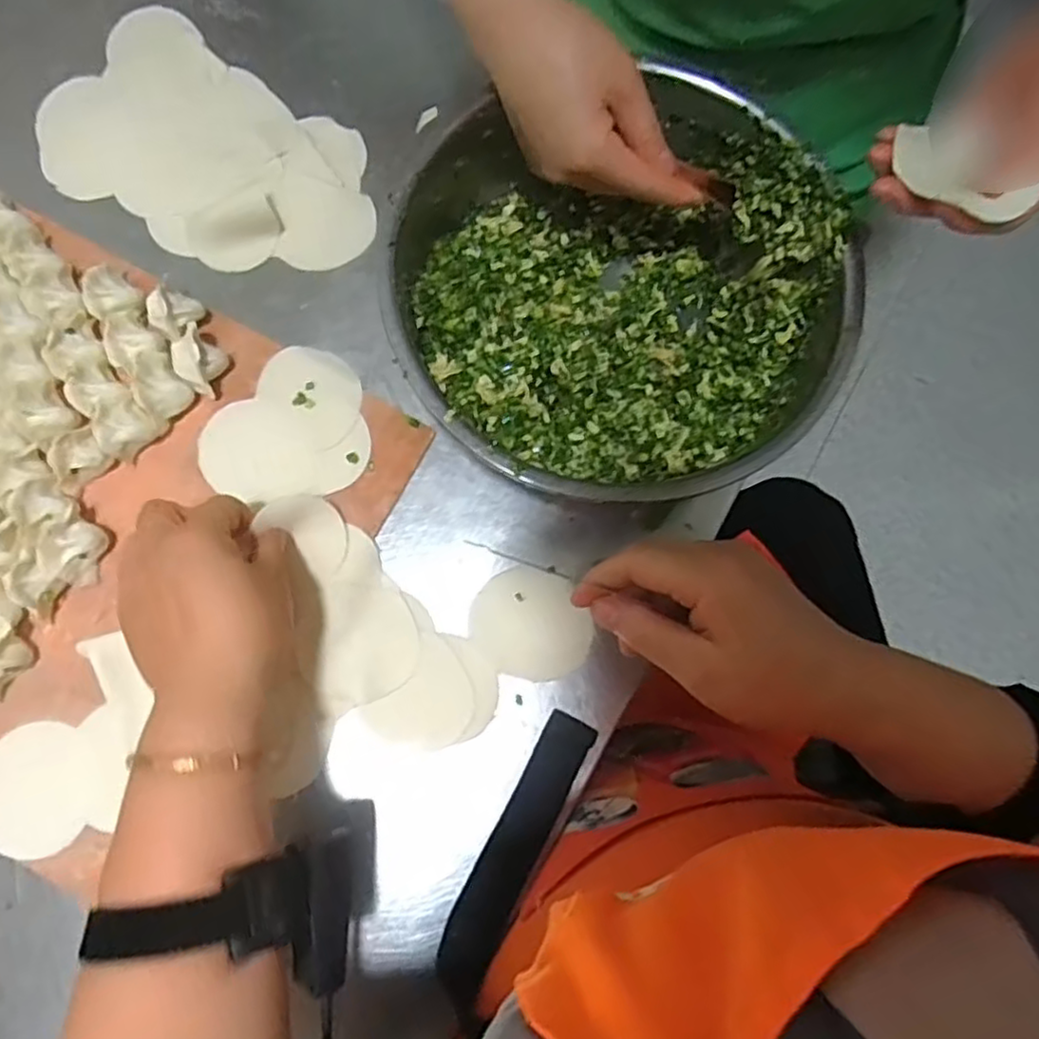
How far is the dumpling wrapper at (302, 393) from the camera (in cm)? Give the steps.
Endpoints: (270, 358), (352, 428)
Real size ≈ 7.5 cm
Size in pixels = sqrt((352 - 270)^2 + (428 - 358)^2) = 108 px
Focal length ≈ 690 px
Depth = focal length * real size / size in pixels = 690 * 7.5 / 108 = 47.9 cm
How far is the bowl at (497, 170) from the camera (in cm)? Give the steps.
Endpoints: (386, 282), (866, 282)
Real size ≈ 30.9 cm
Size in pixels = 866 - 386 = 480 px
Depth = focal length * real size / size in pixels = 690 * 30.9 / 480 = 44.4 cm
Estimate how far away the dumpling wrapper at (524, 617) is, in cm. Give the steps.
Endpoints: (468, 628), (595, 629)
Real size ≈ 8.4 cm
Size in pixels = sqrt((595 - 468)^2 + (629 - 628)^2) = 127 px
Depth = focal length * real size / size in pixels = 690 * 8.4 / 127 = 45.6 cm
